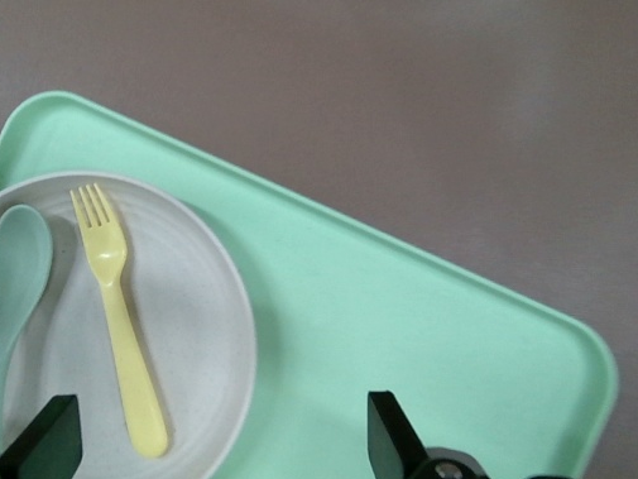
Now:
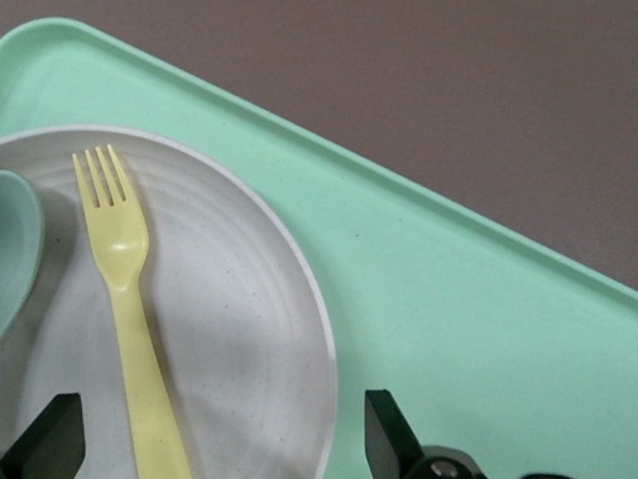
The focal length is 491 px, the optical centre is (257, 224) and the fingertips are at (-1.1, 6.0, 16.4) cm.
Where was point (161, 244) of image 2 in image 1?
[136, 251]
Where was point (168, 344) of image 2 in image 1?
[143, 323]
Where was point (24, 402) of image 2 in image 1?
[44, 367]
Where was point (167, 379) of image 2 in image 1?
[144, 348]
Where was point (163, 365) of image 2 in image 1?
[140, 339]
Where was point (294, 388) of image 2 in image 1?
[232, 352]
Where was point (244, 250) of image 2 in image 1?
[194, 255]
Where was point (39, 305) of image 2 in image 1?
[52, 297]
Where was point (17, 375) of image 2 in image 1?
[39, 346]
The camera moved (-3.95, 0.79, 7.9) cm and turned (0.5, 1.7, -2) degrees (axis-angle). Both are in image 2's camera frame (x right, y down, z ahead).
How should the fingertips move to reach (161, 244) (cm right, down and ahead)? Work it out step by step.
Same point in image 1: (136, 251)
Lens distortion: small
With the camera's turn undone = (136, 251) rotated by (-0.5, -1.7, 2) degrees = (119, 251)
Disparity in x = 119 - 161 = -42 px
Pixels from centre = 119 - 257 = -138 px
Depth = (focal length × move right - pixels from centre × move ahead) / disparity = (491 × (-3.95) - (-138) × 7.9) / (-42) = (-1939.45 - (-1090.2)) / (-42) = -849.25 / (-42) = 20.2 cm
Right of the camera = (x - centre x) × depth / focal length = (161 - 257) × 20.2 / 491 = -3.9 cm
Down from the camera = (y - centre y) × depth / focal length = (244 - 224) × 20.2 / 491 = 0.8 cm
From the fingertips = (right, down, depth) - fingertips = (-3.9, 0.8, 20.2) - (-1.1, 6.0, 16.4) = (-2.8, -5.2, 3.8) cm
Between the fingers? no
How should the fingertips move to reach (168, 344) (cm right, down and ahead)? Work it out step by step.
Same point in image 1: (143, 323)
Lens distortion: small
With the camera's turn undone = (143, 323) rotated by (-0.5, -1.7, 2) degrees = (124, 324)
Disparity in x = 124 - 168 = -44 px
Pixels from centre = 124 - 257 = -133 px
Depth = (focal length × move right - pixels from centre × move ahead) / disparity = (491 × (-3.95) - (-133) × 7.9) / (-44) = (-1939.45 - (-1050.7)) / (-44) = -888.75 / (-44) = 20.2 cm
Right of the camera = (x - centre x) × depth / focal length = (168 - 257) × 20.2 / 491 = -3.7 cm
Down from the camera = (y - centre y) × depth / focal length = (344 - 224) × 20.2 / 491 = 4.9 cm
From the fingertips = (right, down, depth) - fingertips = (-3.7, 4.9, 20.2) - (-1.1, 6.0, 16.4) = (-2.6, -1.1, 3.8) cm
Between the fingers? no
